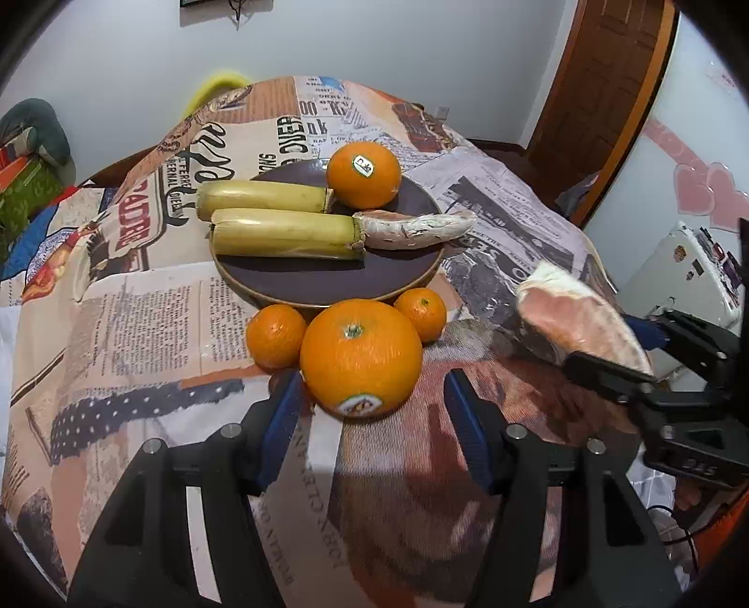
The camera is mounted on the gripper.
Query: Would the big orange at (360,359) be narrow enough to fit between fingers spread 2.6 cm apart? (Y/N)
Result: N
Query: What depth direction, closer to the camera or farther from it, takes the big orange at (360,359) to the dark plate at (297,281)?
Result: farther
